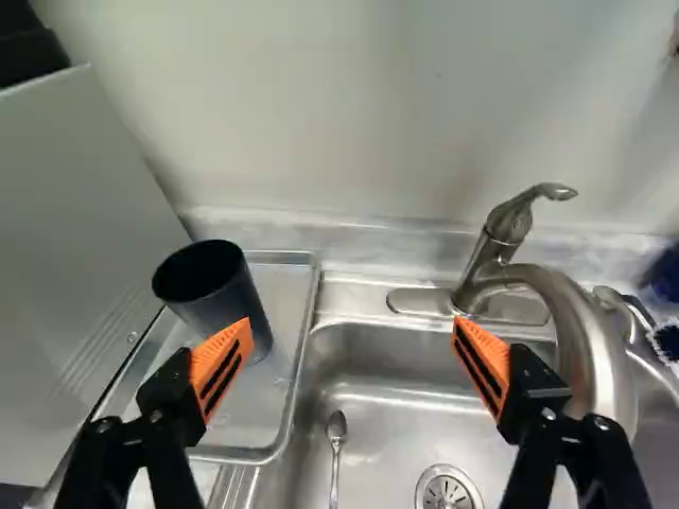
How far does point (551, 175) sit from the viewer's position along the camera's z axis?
1.181 ft

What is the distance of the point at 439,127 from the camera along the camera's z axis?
0.332 metres

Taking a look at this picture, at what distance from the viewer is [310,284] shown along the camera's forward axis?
0.450 m

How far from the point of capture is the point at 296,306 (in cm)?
41.8

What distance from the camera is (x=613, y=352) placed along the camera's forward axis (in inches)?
6.45

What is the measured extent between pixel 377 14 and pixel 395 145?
0.140 meters

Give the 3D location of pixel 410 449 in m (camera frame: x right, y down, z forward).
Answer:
(0.112, 0.340, 0.464)

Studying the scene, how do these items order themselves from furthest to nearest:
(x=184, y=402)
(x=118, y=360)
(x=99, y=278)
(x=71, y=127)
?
1. (x=118, y=360)
2. (x=99, y=278)
3. (x=71, y=127)
4. (x=184, y=402)

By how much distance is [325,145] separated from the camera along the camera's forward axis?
367 mm

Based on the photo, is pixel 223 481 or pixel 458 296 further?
pixel 458 296

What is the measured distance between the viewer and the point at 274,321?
1.313ft

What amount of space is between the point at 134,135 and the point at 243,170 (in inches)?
6.74

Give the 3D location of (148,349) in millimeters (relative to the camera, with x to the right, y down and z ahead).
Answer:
(-279, 117, 347)

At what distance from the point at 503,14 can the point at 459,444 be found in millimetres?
634

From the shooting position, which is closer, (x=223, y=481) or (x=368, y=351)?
(x=223, y=481)

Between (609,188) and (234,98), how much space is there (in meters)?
0.547

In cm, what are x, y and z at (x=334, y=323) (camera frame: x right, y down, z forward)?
(-2.4, 9.6, 41.2)

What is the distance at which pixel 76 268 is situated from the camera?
0.248m

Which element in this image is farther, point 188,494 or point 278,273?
point 278,273

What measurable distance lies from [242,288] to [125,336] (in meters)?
0.188

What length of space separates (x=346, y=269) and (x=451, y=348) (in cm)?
22.9

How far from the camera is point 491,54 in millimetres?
273

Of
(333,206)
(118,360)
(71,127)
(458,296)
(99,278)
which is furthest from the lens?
(333,206)
